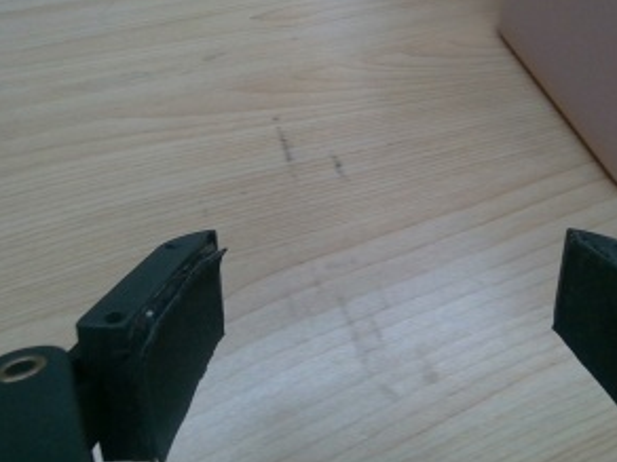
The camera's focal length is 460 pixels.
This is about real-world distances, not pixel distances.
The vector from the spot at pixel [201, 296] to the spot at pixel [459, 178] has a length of 6.1 inches.
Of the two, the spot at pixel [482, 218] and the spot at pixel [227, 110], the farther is the spot at pixel [227, 110].
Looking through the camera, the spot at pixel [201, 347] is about 3.5 inches away.
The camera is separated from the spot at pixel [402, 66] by 9.7 inches.
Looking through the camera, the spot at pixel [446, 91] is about 9.3 inches away.
